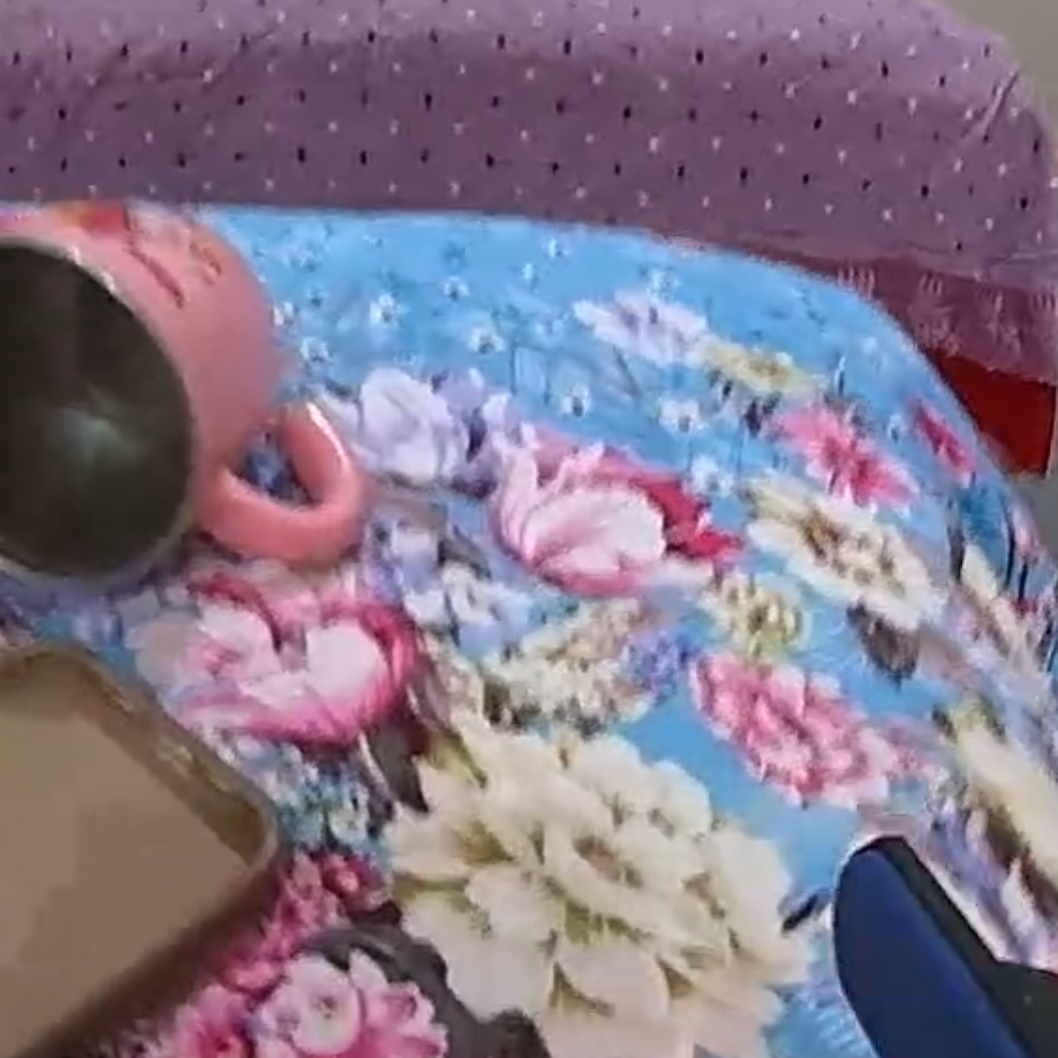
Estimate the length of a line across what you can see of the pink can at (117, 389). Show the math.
Physical size ≈ 7.7 cm
Edges: (101, 203), (135, 578)
Size in the image = sqrt((135 - 101)^2 + (578 - 203)^2) = 377 px
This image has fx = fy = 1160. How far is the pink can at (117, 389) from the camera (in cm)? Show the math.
Depth = focal length * physical size / size in the image = 1160 * 7.7 / 377 = 23.7 cm
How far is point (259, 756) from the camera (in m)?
0.200
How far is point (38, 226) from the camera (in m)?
0.218
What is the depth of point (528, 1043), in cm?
15.4
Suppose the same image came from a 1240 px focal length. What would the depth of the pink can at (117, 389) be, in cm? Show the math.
Depth = focal length * physical size / size in the image = 1240 * 7.7 / 377 = 25.3 cm
